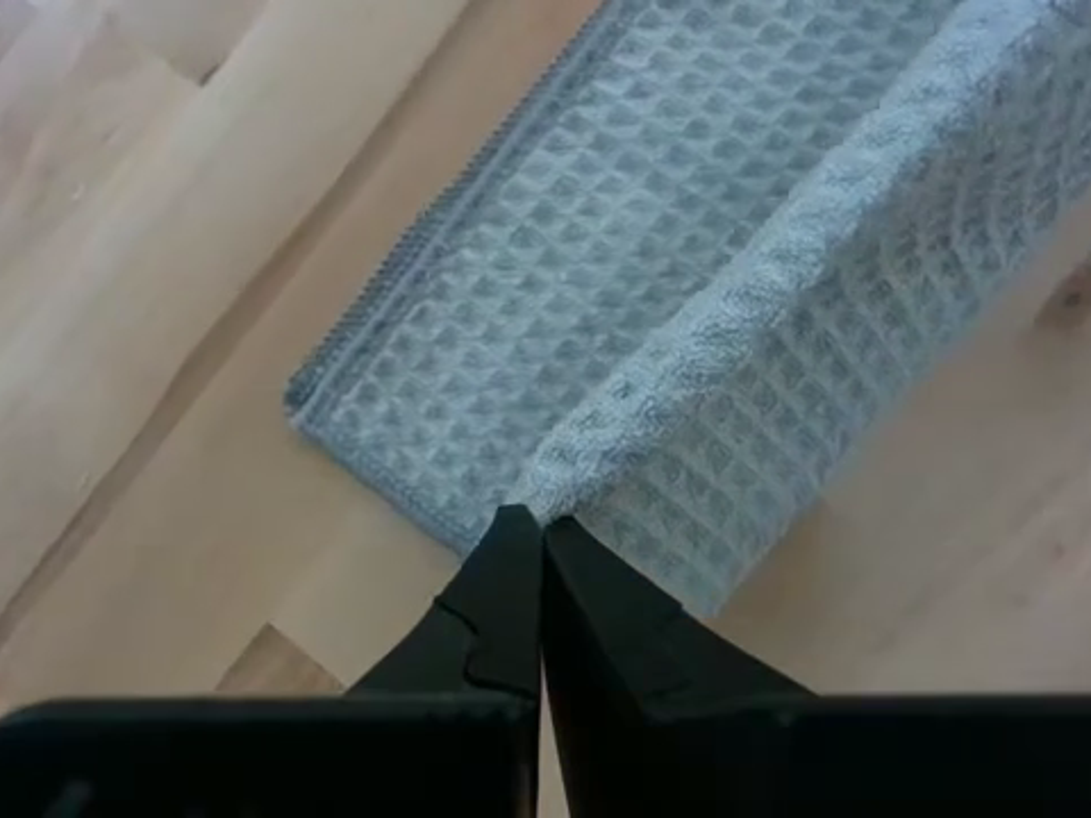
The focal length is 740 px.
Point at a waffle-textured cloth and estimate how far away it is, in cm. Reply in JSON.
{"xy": [539, 319], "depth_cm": 16.0}
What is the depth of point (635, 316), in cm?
15.9
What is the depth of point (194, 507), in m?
0.166
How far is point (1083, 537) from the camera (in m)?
0.152
